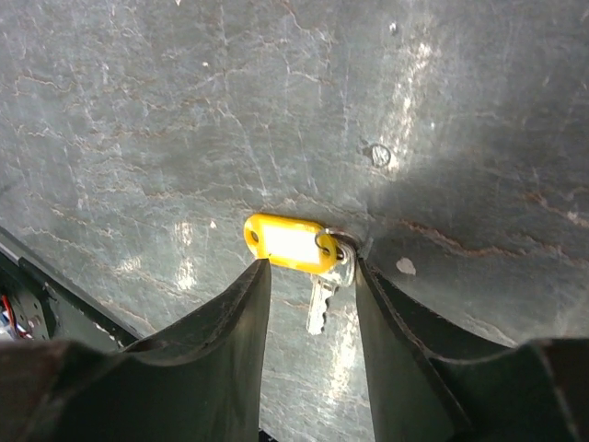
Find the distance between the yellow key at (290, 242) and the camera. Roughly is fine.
From the lens, the yellow key at (290, 242) is about 164mm away.
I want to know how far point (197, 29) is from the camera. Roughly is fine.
The camera is separated from point (197, 29) by 160mm.
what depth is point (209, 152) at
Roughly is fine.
Point (209, 152) appears at a camera distance of 180mm.
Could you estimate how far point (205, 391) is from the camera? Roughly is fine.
Point (205, 391) has a depth from the camera of 63mm.
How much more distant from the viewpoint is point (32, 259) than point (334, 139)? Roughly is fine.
Measured from the camera, point (32, 259) sits behind point (334, 139) by 224mm.
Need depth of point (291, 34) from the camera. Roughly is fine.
The depth of point (291, 34) is 136mm.
